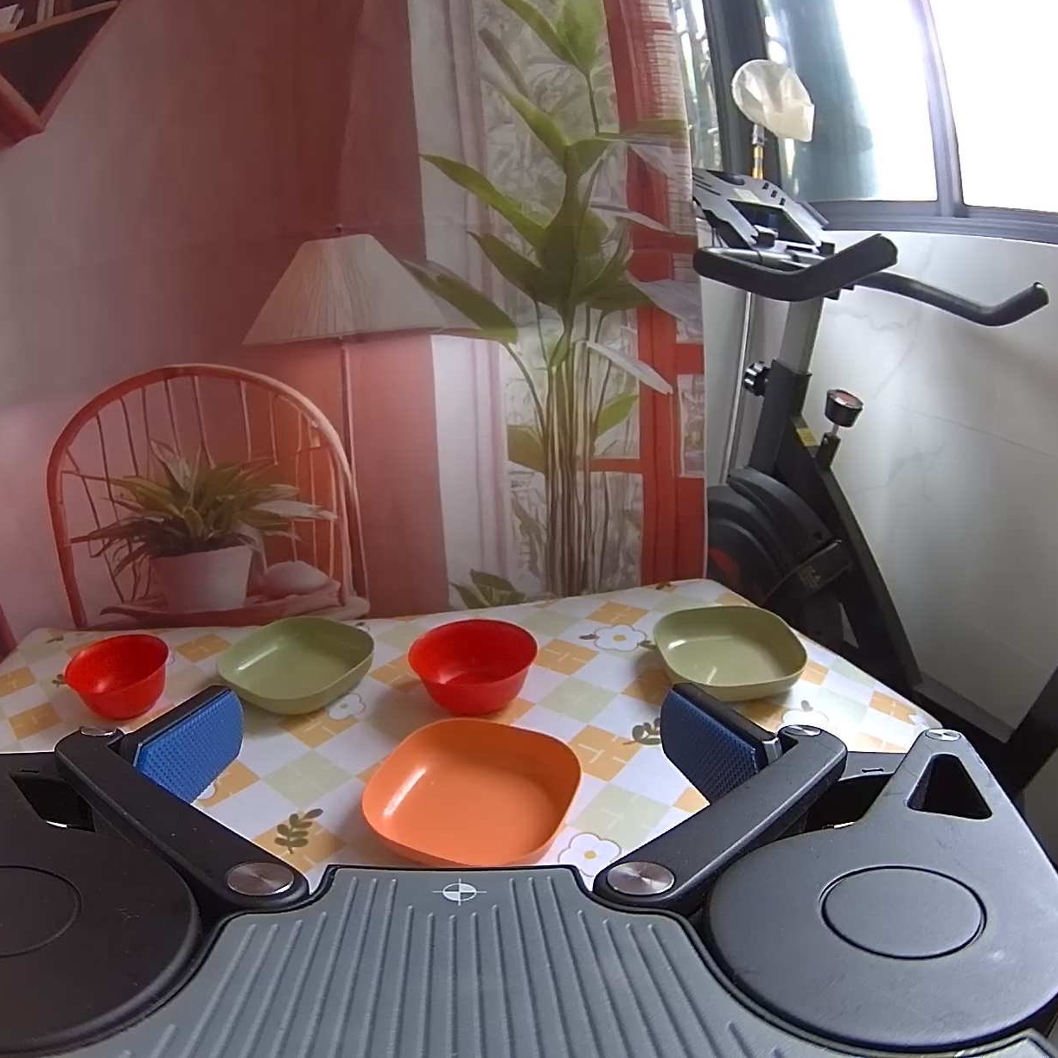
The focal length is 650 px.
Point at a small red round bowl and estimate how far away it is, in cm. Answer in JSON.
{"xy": [488, 653], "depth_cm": 63.3}
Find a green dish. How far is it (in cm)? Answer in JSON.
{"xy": [738, 653], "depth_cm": 62.0}
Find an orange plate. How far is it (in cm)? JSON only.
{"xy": [469, 790], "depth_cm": 47.9}
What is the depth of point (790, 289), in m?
0.55
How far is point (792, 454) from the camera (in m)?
0.86
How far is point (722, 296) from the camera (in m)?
1.18
